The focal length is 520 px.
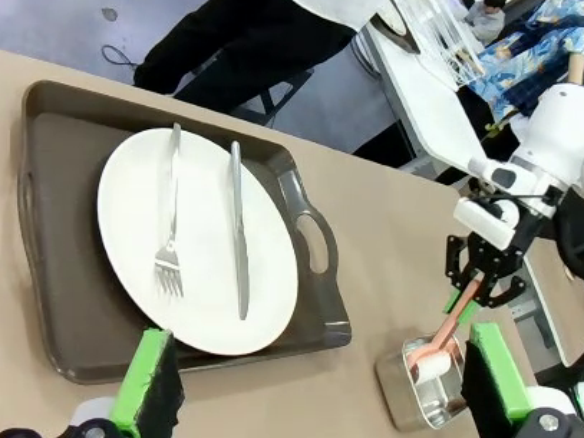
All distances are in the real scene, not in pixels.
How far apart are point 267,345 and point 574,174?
0.422m

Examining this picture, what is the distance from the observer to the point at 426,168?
5.259 feet

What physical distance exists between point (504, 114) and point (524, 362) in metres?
1.302

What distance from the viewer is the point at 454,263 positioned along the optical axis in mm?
674

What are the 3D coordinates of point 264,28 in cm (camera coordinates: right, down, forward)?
(-6.6, -44.4, 116.0)

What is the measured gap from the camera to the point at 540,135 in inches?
23.52

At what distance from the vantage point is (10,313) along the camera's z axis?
0.364m

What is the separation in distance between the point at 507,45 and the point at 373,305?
1.657m

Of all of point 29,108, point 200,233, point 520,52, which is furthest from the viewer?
point 520,52

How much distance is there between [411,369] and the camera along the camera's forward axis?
2.166 feet

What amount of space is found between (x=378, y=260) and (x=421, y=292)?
122 mm

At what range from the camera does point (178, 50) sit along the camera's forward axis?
4.474 feet

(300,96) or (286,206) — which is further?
(300,96)

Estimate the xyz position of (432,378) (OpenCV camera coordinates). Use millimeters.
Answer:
(215, 248, 763)

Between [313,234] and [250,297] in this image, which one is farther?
[313,234]

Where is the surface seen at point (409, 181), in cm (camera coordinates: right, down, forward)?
(24.5, -7.7, 106.5)

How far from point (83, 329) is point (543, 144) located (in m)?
0.552

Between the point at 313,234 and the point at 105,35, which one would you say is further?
the point at 105,35

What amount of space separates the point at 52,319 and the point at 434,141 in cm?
116.8

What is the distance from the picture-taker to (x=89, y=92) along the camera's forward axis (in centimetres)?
49.1

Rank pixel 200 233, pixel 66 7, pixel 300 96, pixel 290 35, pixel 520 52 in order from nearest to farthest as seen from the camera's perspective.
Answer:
pixel 200 233, pixel 290 35, pixel 66 7, pixel 520 52, pixel 300 96

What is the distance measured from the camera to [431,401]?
2.429 ft

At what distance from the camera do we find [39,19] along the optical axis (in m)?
1.428
